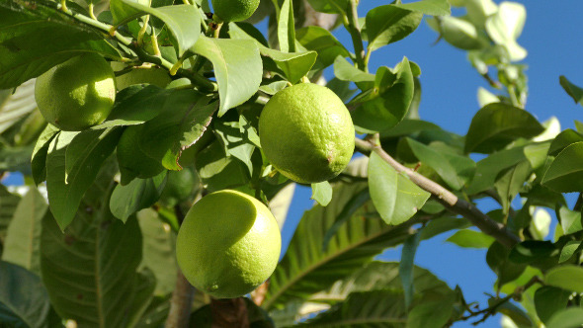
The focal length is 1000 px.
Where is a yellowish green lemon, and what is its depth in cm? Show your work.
Position in the image: (228, 244)
Edges: (206, 291), (250, 197)
Size in pixels = √((250 − 206)² + (291 − 197)²) = 104 px
Physical size ≈ 6.9 cm
Depth = focal length × physical size / size in pixels = 1000 × 6.9 / 104 = 66.3 cm
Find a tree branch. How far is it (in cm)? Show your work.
Position in the image: (446, 198)
Edges: (357, 138), (515, 243)
Size in pixels = √((515 − 357)² + (243 − 138)²) = 190 px
Physical size ≈ 15.2 cm
Depth = focal length × physical size / size in pixels = 1000 × 15.2 / 190 = 80.0 cm
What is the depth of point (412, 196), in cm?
70.9
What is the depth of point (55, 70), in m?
0.623
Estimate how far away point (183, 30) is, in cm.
55.3
